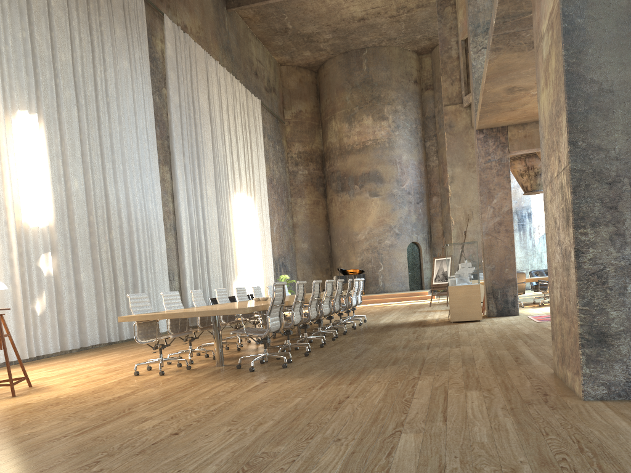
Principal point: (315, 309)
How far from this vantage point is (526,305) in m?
14.1

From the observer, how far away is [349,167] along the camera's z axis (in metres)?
25.4

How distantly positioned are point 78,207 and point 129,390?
6.55 metres

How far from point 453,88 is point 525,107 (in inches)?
348

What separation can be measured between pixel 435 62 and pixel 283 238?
11000 mm

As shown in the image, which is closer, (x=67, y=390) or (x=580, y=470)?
(x=580, y=470)

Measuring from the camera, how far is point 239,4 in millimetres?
19554

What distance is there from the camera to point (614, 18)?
11.7ft

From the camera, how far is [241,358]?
261 inches

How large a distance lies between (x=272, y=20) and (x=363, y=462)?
2238cm

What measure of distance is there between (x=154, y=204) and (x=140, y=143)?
4.90 ft

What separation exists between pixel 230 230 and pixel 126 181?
19.5 ft

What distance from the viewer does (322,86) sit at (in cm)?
2635

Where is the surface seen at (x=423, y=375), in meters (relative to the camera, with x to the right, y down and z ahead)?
(1.03, 0.64, 5.18)

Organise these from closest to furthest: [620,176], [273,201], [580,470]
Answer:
[580,470] → [620,176] → [273,201]

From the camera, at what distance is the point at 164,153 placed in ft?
48.1

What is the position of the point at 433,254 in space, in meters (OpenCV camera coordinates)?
(5.76, -2.69, 26.42)

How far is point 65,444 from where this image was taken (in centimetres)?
369

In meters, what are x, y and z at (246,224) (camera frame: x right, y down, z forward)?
(-2.50, -3.08, 19.55)

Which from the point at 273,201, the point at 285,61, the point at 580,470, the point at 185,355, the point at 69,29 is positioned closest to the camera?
the point at 580,470

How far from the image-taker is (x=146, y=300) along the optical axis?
23.3ft

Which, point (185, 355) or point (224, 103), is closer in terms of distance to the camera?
point (185, 355)

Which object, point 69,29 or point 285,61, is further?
point 285,61
